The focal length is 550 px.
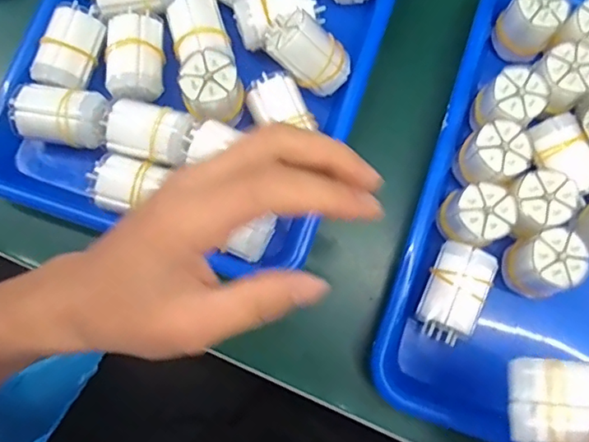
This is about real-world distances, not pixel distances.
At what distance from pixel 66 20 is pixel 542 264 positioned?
369mm

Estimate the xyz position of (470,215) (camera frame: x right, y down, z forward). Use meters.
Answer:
(0.114, -0.005, 0.349)

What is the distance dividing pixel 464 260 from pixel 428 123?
12.2 centimetres

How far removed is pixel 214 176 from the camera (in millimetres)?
232

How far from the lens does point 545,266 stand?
34.1 centimetres

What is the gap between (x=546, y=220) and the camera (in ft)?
1.139

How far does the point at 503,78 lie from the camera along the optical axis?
1.186 feet

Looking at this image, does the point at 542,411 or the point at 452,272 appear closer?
the point at 542,411

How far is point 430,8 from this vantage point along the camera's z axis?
0.463 m

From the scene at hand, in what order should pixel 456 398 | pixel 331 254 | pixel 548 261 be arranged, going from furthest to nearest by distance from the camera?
pixel 331 254
pixel 456 398
pixel 548 261

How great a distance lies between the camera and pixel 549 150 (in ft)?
1.235

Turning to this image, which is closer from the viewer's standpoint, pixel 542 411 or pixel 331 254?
pixel 542 411

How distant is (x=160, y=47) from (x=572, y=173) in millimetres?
307

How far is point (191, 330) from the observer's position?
0.241 metres

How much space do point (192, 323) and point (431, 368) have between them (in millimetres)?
217

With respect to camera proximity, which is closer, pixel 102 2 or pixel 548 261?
pixel 548 261

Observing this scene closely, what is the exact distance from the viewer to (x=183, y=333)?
0.241 metres

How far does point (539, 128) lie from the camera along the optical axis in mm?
380

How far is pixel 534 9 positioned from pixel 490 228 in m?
0.158

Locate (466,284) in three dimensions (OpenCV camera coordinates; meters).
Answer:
(0.113, 0.041, 0.361)

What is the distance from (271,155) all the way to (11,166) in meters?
0.268

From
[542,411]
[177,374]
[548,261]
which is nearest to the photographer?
[542,411]

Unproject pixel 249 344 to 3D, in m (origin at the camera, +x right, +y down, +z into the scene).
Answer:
(-0.033, 0.091, 0.421)
